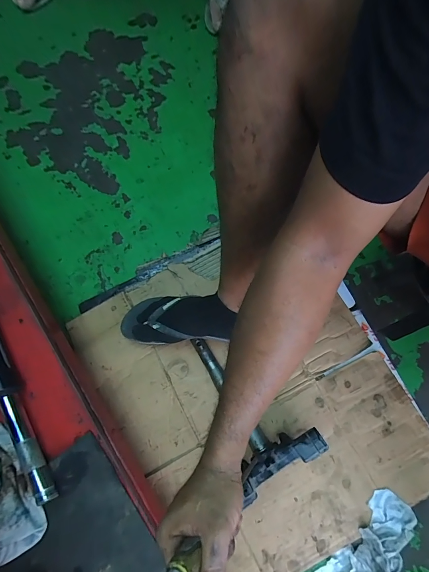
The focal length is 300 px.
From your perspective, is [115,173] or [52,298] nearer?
[52,298]

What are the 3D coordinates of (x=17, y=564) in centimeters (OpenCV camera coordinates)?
(-26.1, 37.5, 39.1)

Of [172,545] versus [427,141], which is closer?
[427,141]

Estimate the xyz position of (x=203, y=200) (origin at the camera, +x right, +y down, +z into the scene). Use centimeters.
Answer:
(-1.5, -18.7, 74.5)

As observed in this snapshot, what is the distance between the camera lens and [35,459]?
1.358 feet

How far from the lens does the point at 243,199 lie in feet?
1.20

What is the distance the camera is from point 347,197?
9.18 inches

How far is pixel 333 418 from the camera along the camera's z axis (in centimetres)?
51.5

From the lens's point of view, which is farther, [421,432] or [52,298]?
[52,298]

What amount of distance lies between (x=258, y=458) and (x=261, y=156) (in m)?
0.42

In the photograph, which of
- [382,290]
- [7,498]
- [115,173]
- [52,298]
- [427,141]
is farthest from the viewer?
[115,173]

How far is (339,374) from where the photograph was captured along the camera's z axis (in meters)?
0.54

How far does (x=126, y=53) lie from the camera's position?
0.92m

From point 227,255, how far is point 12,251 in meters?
0.38

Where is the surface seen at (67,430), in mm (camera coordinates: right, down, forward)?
(-212, 218, 451)

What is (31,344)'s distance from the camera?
1.677ft

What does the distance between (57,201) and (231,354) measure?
0.64 metres

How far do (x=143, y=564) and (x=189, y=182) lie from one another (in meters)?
0.72

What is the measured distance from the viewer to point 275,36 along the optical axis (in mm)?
264

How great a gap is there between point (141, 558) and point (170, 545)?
17.3 cm

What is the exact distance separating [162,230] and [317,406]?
49.5cm

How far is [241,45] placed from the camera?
281 mm

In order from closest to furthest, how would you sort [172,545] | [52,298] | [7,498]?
[172,545], [7,498], [52,298]
